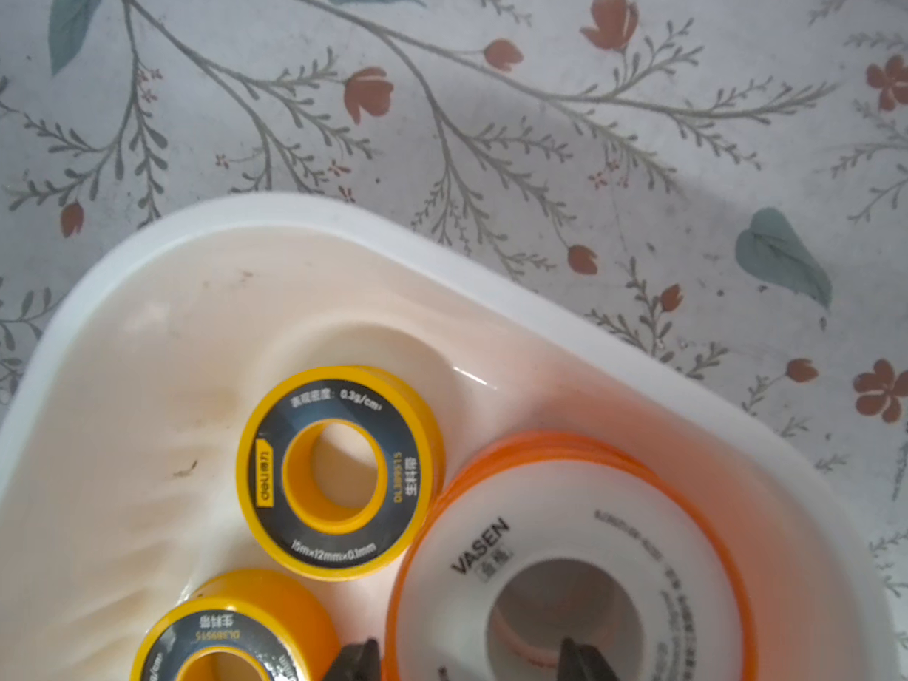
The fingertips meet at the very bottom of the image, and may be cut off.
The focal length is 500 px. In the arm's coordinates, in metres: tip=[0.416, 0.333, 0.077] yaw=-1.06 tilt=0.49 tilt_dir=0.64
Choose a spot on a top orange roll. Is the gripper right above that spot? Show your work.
Top orange roll: at (570, 512)
Going straight down, the gripper lands at: (470, 661)
Error right in the image ≈ 0.020 m
Error up in the image ≈ 0.029 m
Image right, in the arm's axes = (cos(yaw), sin(yaw)) = (cos(-1.06), sin(-1.06)) = (0.489, -0.872)
Image up, in the arm's axes = (-sin(yaw), cos(yaw)) = (0.872, 0.489)
Move = error right * image right + error up * image up = 0.020 * (0.489, -0.872) + 0.029 * (0.872, 0.489) = (0.035, -0.003) m
Target = tip + move = (0.416, 0.333) + (0.035, -0.003) = (0.451, 0.330) m
Distance to move = sqrt(0.035^2 + (-0.003)^2) = 0.035 m
Lined up (within 0.02 m)? 0.035 >= 0.02, so no
